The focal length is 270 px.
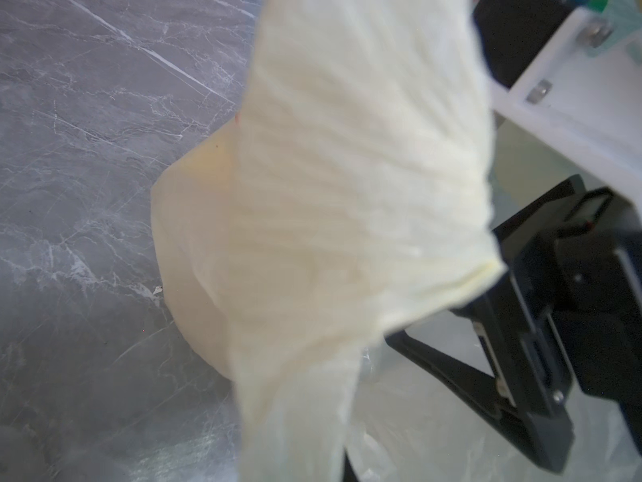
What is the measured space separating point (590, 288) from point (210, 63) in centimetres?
38.4

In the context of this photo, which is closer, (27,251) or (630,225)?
(630,225)

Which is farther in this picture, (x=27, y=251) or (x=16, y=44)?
(x=16, y=44)

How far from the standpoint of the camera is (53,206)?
9.42 inches

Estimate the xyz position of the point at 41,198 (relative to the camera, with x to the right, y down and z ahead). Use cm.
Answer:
(-26.0, -3.7, 23.9)

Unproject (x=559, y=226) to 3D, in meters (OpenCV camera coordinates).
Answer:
(0.076, -0.004, 0.090)

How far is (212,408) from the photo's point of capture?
21.3 centimetres

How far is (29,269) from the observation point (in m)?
0.22

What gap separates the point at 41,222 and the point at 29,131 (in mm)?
98

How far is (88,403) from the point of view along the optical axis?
201 mm

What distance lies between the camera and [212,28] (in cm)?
33.7

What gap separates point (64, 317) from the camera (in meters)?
0.21

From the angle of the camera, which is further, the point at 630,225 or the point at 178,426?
the point at 178,426

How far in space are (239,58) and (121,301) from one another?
28.7cm

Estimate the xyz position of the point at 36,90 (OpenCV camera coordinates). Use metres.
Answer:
(-0.303, -0.150, 0.272)

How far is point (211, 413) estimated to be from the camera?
0.695 ft

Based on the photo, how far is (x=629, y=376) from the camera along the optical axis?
0.08 metres

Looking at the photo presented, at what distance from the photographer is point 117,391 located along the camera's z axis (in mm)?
206

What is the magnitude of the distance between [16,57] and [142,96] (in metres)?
0.14

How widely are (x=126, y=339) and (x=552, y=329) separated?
272 millimetres

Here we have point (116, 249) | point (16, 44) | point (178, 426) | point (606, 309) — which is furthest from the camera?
point (16, 44)

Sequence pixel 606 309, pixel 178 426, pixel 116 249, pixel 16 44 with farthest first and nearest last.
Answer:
1. pixel 16 44
2. pixel 116 249
3. pixel 178 426
4. pixel 606 309

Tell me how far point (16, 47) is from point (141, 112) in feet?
0.53
